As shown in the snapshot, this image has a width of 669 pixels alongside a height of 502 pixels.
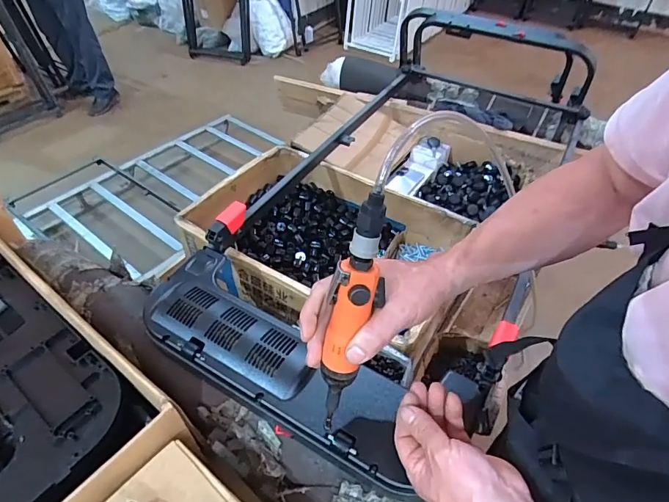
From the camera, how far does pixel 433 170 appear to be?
3.702ft

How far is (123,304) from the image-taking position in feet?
2.223

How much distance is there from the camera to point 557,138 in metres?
1.072

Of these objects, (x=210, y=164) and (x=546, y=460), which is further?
(x=210, y=164)

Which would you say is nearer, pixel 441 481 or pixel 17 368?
pixel 441 481

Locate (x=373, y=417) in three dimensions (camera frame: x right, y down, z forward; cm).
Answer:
(4.7, 20.2, 51.3)

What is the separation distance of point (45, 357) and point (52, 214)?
1.843 m

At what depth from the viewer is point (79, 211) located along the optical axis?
217.5 centimetres

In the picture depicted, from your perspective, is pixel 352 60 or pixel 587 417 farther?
pixel 352 60

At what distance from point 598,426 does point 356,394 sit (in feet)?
0.954

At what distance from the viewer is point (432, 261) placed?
435mm

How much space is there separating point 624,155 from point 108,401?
0.616m

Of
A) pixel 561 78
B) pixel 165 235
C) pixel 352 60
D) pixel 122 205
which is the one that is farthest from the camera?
pixel 122 205

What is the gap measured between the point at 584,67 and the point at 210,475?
3.842ft

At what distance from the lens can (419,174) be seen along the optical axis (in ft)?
3.676

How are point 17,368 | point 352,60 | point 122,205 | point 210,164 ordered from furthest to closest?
point 210,164, point 122,205, point 352,60, point 17,368

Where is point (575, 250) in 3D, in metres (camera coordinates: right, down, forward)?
(0.266, 0.000, 0.468)

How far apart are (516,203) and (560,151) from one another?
2.378 ft

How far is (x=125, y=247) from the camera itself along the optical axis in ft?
6.552

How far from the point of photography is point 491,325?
93.8 centimetres

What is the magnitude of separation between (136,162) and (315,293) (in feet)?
7.345

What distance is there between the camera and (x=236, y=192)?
0.956 metres

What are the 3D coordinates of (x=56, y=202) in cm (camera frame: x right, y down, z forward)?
(-138.1, -24.2, 210.5)
